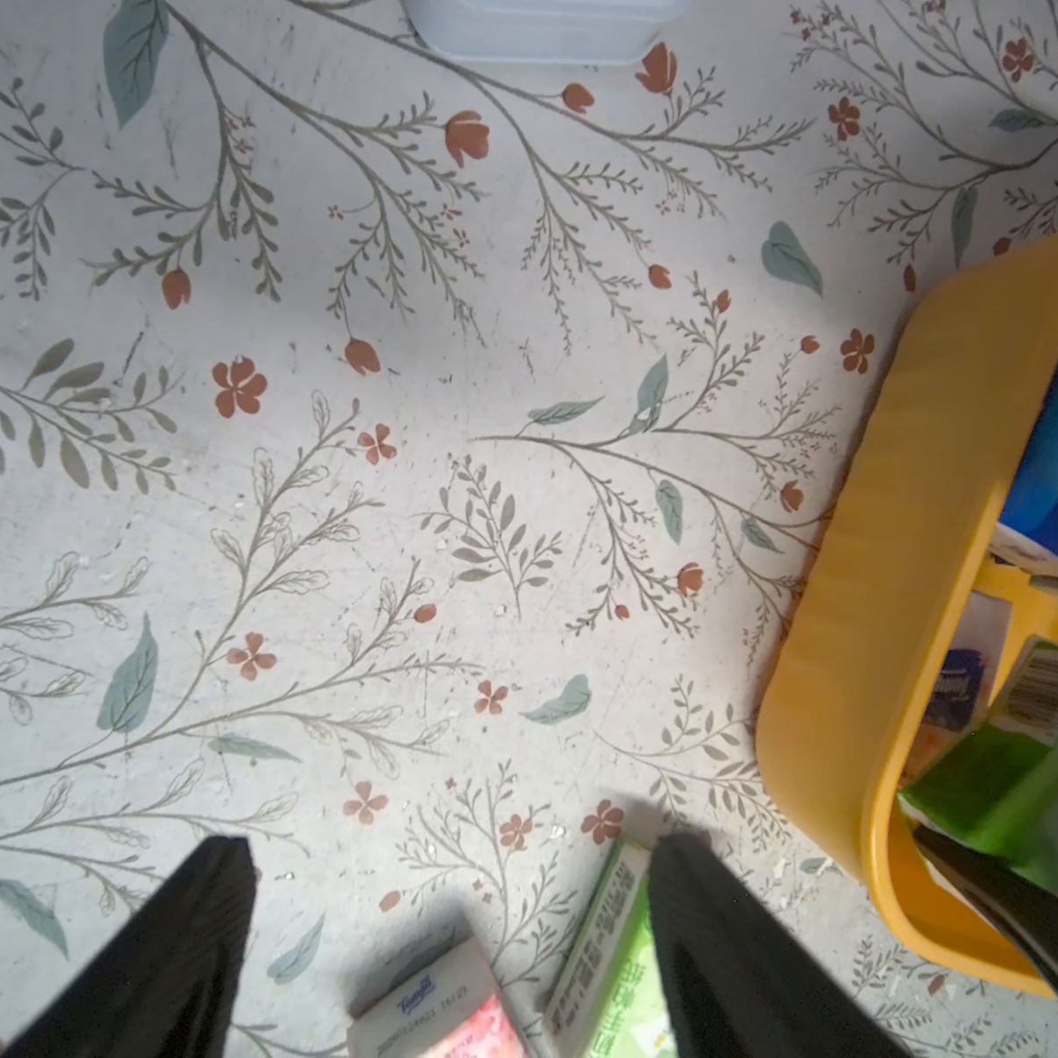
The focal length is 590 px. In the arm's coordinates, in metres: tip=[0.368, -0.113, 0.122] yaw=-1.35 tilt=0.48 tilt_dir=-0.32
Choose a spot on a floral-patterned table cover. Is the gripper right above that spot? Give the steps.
Floral-patterned table cover: at (280, 494)
Where the gripper would land: (359, 668)
Error right in the picture ≈ -0.025 m
Error up in the picture ≈ 0.055 m
Picture right, in the arm's axes = (cos(yaw), sin(yaw)) = (cos(-1.35), sin(-1.35)) = (0.219, -0.976)
Picture up, in the arm's axes = (-sin(yaw), cos(yaw)) = (0.976, 0.219)
Move = error right × picture right + error up × picture up = -0.025 × (0.219, -0.976) + 0.055 × (0.976, 0.219) = (0.048, 0.036) m
Target = tip + move = (0.368, -0.113) + (0.048, 0.036) = (0.416, -0.077) m
Distance to move = √(0.048² + 0.036²) = 0.060 m
Lined up (within 0.02 m)? 0.060 ≥ 0.02, so no
